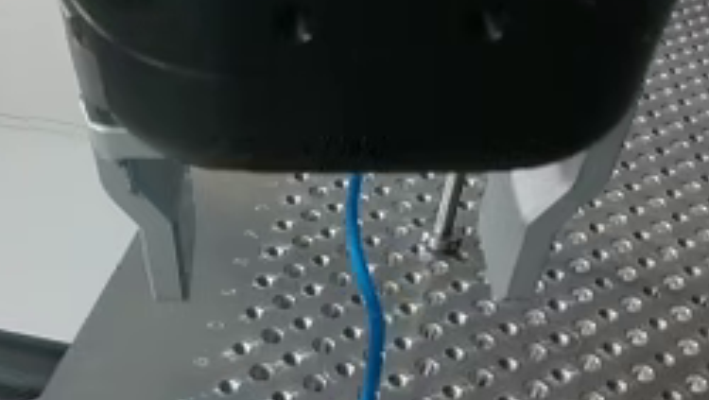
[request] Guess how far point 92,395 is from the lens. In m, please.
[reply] Looks like 0.298 m.
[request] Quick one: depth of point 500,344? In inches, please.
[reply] 13.6 in, roughly.
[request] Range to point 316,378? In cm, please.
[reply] 32.0 cm.
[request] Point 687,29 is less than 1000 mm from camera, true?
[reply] yes
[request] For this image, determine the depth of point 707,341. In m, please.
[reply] Around 0.363 m.
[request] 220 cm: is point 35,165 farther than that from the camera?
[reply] no
